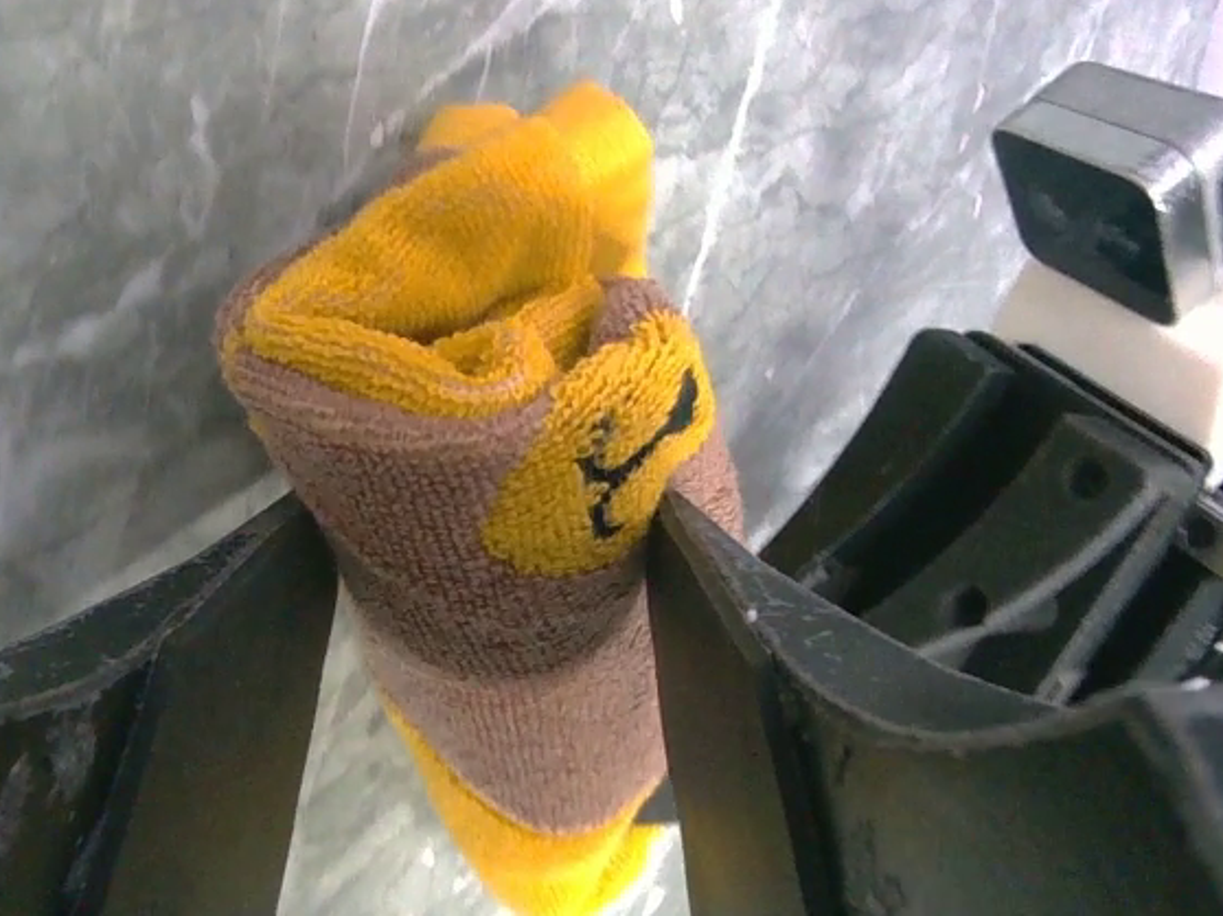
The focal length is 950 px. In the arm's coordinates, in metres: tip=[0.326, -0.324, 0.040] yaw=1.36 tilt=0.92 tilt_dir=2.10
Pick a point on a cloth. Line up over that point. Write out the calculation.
Cloth: at (465, 369)
Where the gripper would land: (361, 445)
Error right in the picture: about -0.016 m, ignoring height (the point only appears right of the landing spot because of the viewpoint)
Error up in the picture: about 0.029 m
Picture right, in the arm's axes = (cos(yaw), sin(yaw)) = (cos(1.36), sin(1.36)) = (0.209, 0.978)
Picture up, in the arm's axes = (-sin(yaw), cos(yaw)) = (-0.978, 0.209)
Move = error right * picture right + error up * picture up = -0.016 * (0.209, 0.978) + 0.029 * (-0.978, 0.209) = (-0.032, -0.010) m
Goal = tip + move = (0.326, -0.324) + (-0.032, -0.010) = (0.294, -0.334) m
Distance to move = sqrt((-0.032)^2 + (-0.010)^2) = 0.034 m
Lined up to begin with (within 0.02 m)? 0.034 >= 0.02, so no
